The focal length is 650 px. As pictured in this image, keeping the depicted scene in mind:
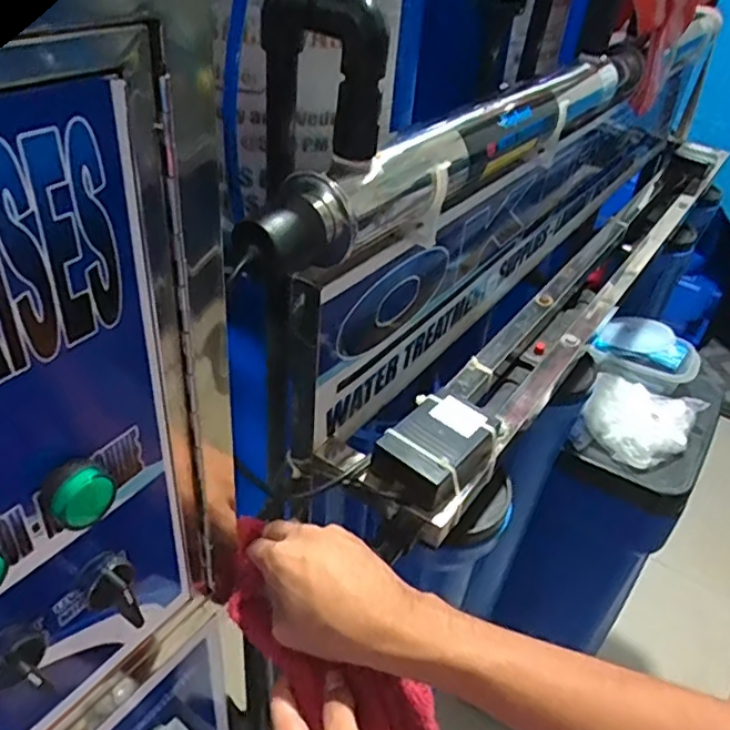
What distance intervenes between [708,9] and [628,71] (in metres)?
0.55

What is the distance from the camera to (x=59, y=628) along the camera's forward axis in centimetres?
31.9

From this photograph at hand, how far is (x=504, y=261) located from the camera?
2.564 ft

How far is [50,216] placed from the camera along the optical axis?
8.88 inches

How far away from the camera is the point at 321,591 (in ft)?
1.31

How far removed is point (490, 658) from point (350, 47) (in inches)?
14.06

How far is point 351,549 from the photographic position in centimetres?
42.8

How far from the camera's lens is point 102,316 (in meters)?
0.26

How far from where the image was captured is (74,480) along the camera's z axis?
10.89 inches

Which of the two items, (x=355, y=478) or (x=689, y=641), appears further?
(x=689, y=641)

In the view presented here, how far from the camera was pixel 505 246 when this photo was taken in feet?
2.48

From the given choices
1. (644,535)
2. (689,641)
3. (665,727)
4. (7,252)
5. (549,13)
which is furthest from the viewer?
(689,641)

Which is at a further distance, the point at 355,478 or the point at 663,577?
the point at 663,577

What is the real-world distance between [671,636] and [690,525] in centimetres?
36.9

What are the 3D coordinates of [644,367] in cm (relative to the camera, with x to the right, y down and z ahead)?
(43.7, 0.4, 102.0)

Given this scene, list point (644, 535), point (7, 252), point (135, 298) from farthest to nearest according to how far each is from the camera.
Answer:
point (644, 535)
point (135, 298)
point (7, 252)

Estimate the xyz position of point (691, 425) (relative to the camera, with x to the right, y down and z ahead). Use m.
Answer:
(0.498, 0.092, 0.992)

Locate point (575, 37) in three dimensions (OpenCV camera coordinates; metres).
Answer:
(0.301, -0.469, 0.932)

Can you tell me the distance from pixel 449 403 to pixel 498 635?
0.20m

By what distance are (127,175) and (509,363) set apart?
0.53 meters

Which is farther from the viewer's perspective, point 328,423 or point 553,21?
point 553,21

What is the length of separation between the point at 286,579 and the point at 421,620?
87 mm

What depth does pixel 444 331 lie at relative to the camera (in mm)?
675
